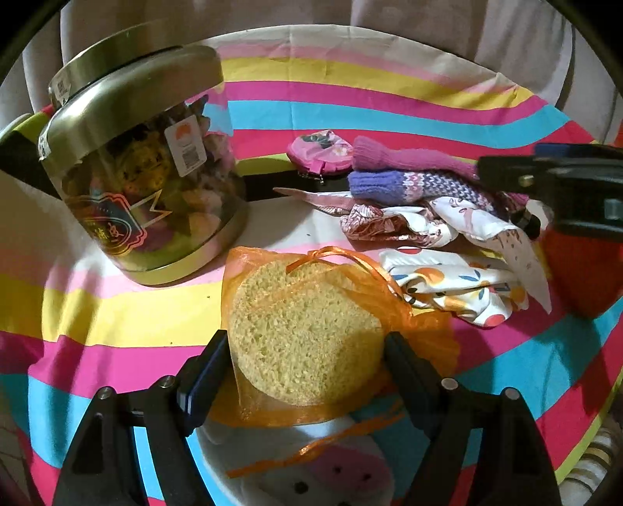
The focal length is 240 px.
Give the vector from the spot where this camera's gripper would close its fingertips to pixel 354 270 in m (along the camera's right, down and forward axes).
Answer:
(0.027, -0.033, 0.008)

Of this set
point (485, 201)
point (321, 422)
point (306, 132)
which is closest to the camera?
point (321, 422)

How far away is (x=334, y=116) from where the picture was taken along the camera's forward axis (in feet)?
1.026

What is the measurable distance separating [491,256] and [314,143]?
20.3 cm

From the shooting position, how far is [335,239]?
0.579ft

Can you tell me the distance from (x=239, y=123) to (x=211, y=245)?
22.9 cm

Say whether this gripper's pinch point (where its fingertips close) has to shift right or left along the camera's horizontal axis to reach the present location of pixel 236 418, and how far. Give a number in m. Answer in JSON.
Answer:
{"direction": "left", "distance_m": 0.034}

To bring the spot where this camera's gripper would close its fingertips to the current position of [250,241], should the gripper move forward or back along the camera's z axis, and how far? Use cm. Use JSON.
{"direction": "forward", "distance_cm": 4.8}

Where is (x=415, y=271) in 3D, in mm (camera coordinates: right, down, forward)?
(58, 2, 121)

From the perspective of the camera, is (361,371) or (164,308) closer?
(361,371)

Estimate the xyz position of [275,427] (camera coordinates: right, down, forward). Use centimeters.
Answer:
(-1.6, 7.9, 9.9)

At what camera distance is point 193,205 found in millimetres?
129

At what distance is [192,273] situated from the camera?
0.536 ft

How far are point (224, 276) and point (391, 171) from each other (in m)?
0.129

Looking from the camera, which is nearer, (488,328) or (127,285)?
(488,328)

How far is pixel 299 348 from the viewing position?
4.09 inches

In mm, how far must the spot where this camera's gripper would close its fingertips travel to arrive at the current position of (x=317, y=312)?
20

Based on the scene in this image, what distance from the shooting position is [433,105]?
1.104 feet

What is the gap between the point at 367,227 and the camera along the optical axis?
149mm

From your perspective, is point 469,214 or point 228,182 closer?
point 469,214

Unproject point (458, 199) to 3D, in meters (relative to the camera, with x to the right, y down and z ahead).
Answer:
(0.101, -0.046, 0.133)

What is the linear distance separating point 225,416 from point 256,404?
2.1cm

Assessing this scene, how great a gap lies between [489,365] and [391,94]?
0.431m

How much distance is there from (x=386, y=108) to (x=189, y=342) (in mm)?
435

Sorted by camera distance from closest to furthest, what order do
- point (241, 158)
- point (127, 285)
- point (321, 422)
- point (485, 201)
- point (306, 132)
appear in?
point (321, 422), point (485, 201), point (127, 285), point (241, 158), point (306, 132)

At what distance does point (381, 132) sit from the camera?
30.0 cm

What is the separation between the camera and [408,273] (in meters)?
0.121
